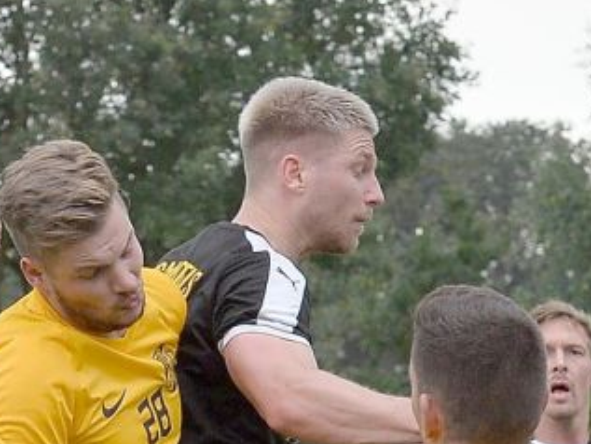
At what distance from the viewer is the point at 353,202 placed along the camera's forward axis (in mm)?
5401

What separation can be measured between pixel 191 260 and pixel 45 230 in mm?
803

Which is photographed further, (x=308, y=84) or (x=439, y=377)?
(x=308, y=84)

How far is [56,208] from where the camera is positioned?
14.5 ft

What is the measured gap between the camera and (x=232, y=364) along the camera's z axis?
4.96 m

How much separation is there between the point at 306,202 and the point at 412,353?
4.55 feet

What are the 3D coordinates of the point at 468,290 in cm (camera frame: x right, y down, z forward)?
(30, 12, 389)

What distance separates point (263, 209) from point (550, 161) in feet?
120

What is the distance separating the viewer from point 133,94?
28.5m

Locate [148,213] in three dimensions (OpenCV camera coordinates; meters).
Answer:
(-1.89, -0.11, 28.27)

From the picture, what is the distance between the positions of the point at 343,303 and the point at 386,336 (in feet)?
3.66

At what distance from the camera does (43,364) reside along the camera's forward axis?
4.45 m

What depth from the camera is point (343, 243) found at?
5465 millimetres

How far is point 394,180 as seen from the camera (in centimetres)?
3183

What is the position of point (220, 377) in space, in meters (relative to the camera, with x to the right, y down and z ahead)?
(-0.17, 0.36, 5.18)

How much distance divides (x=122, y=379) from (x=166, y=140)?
24.4 metres

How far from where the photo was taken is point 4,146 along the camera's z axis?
2833 centimetres

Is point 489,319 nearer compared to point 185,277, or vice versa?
point 489,319

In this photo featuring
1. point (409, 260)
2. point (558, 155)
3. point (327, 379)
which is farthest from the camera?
point (558, 155)

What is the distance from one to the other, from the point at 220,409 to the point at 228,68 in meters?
23.9

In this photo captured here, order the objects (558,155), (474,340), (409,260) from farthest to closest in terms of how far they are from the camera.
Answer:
(558,155) > (409,260) > (474,340)

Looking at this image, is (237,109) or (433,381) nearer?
(433,381)

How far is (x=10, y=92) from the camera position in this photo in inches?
1149
